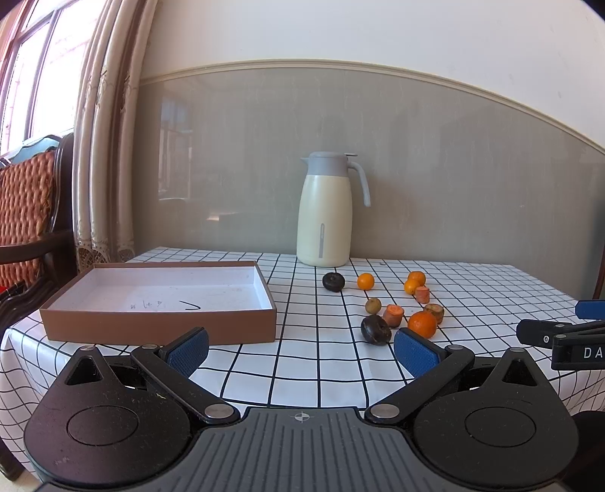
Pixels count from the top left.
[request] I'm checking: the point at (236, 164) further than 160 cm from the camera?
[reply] no
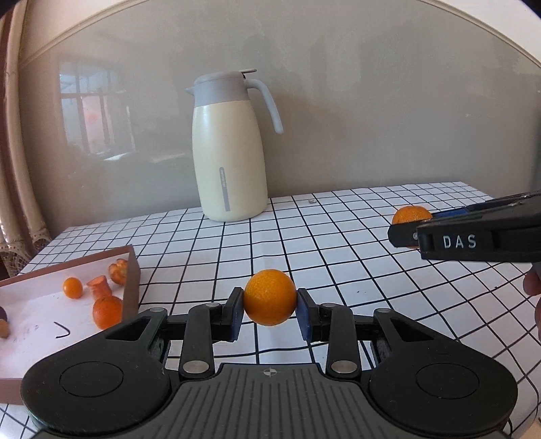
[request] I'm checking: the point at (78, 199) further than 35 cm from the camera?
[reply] yes
